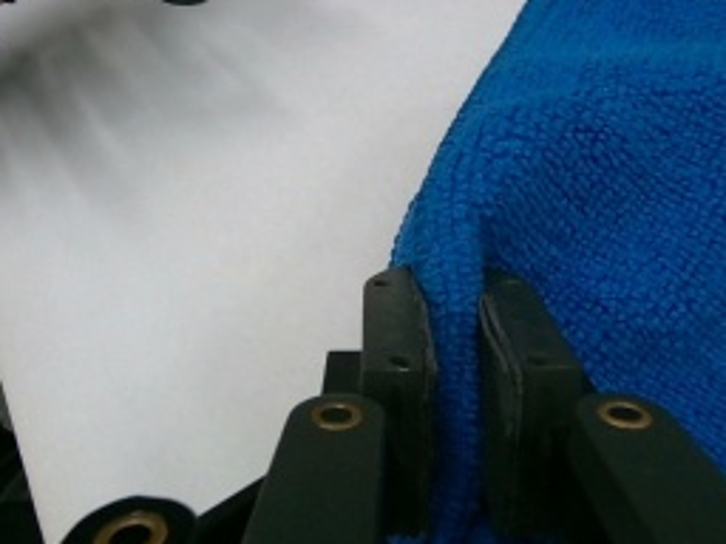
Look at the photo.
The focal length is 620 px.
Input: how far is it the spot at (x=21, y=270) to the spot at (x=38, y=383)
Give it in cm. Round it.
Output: 5
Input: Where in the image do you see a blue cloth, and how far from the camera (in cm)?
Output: (x=696, y=222), 11 cm
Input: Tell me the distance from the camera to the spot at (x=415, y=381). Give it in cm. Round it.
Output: 7
